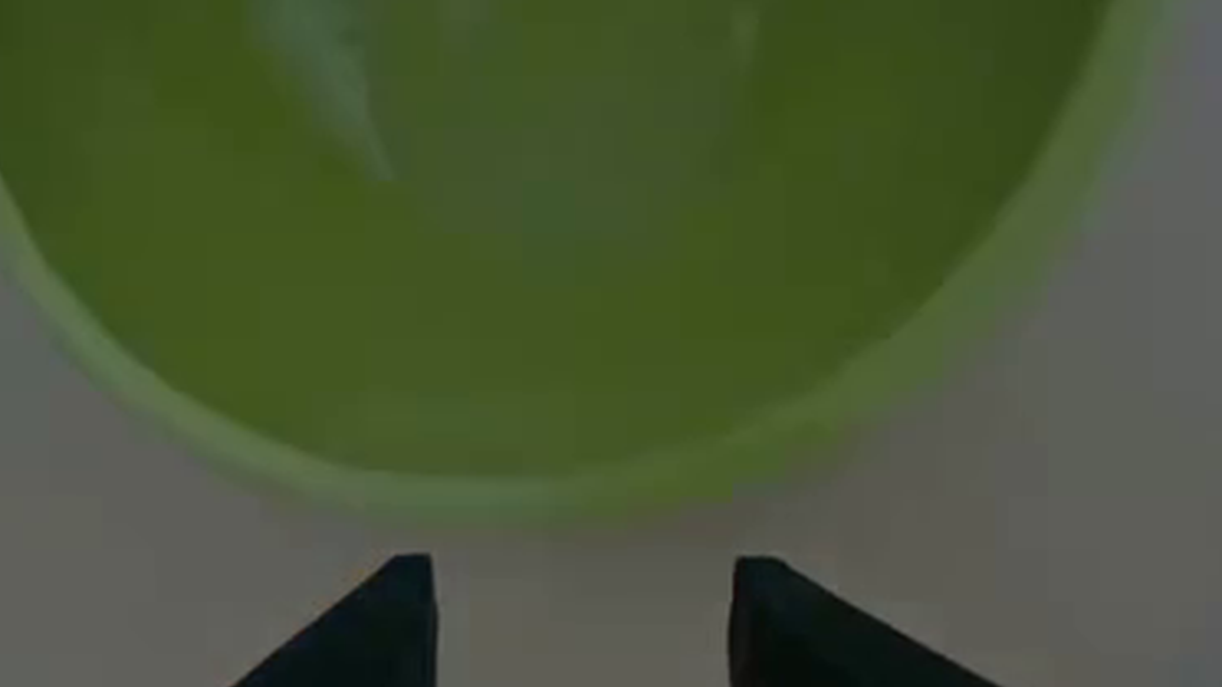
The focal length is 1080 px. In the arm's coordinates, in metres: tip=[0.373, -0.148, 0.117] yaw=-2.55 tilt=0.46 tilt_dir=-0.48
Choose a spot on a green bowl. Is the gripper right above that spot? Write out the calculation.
Green bowl: at (537, 142)
Where the gripper would land: (657, 525)
Gap right in the image: about -0.024 m
Gap up in the image: about 0.080 m
Image right, in the arm's axes = (cos(yaw), sin(yaw)) = (cos(-2.55), sin(-2.55)) = (-0.830, -0.558)
Image up, in the arm's axes = (-sin(yaw), cos(yaw)) = (0.558, -0.830)
Move = gap right * image right + gap up * image up = -0.024 * (-0.830, -0.558) + 0.080 * (0.558, -0.830) = (0.065, -0.053) m
Goal = tip + move = (0.373, -0.148) + (0.065, -0.053) = (0.438, -0.201) m
Length of the move = sqrt(0.065^2 + (-0.053)^2) = 0.084 m
Lined up (within 0.02 m)? 0.084 >= 0.02, so no
